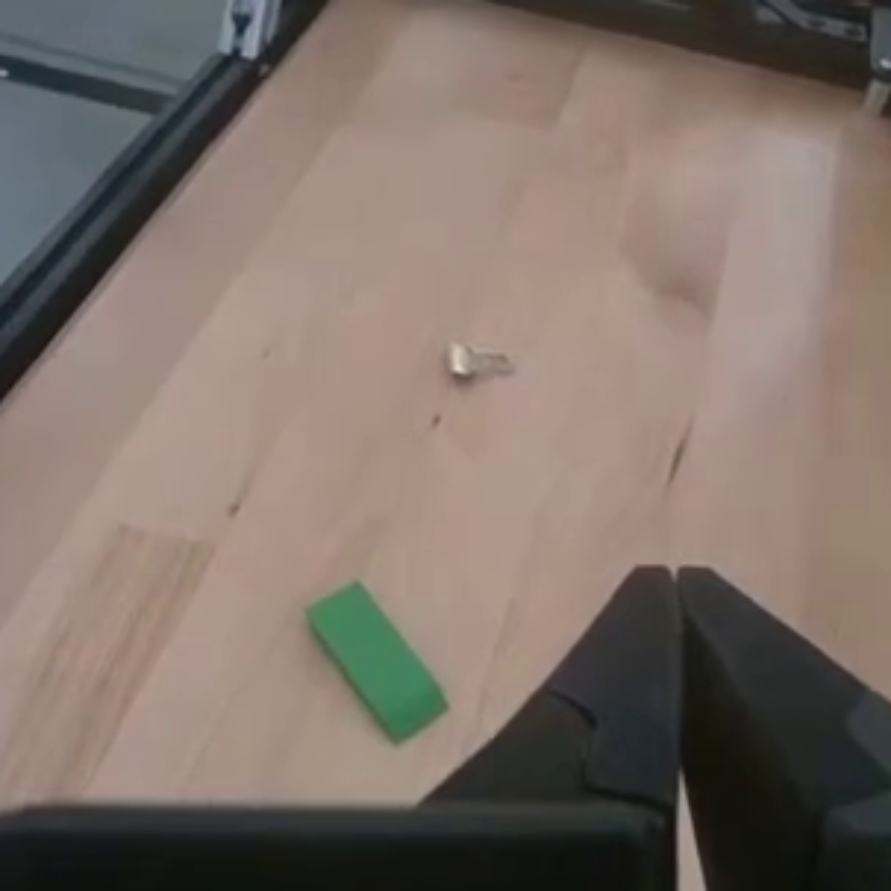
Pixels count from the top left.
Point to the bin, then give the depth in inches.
Bin not visible
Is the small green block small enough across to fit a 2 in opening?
Yes
